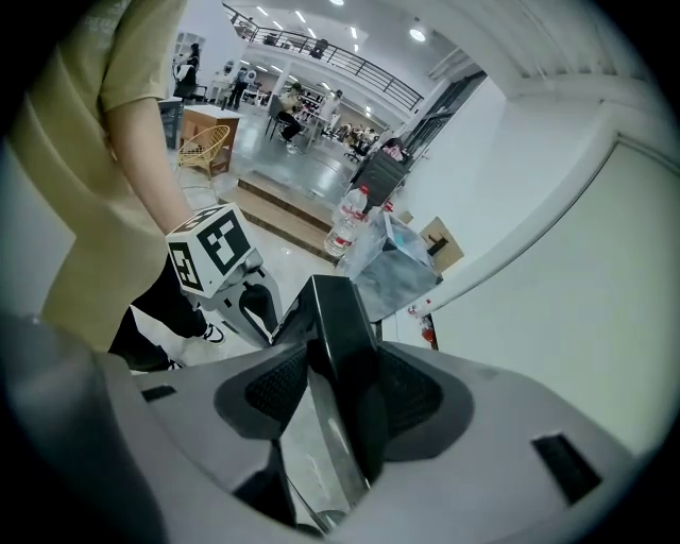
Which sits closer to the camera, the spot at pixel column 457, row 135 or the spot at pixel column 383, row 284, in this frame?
The spot at pixel column 383, row 284.
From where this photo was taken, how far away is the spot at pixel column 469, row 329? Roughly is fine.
Approximately 884 mm.
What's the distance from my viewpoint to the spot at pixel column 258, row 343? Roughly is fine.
Approximately 200 mm.
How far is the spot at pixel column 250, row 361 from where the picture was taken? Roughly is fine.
Approximately 72 mm.
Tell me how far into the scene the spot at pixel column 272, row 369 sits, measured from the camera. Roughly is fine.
Approximately 71 mm.
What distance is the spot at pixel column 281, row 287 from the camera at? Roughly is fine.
Approximately 1278 mm.
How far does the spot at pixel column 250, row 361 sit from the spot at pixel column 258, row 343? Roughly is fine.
Approximately 157 mm.
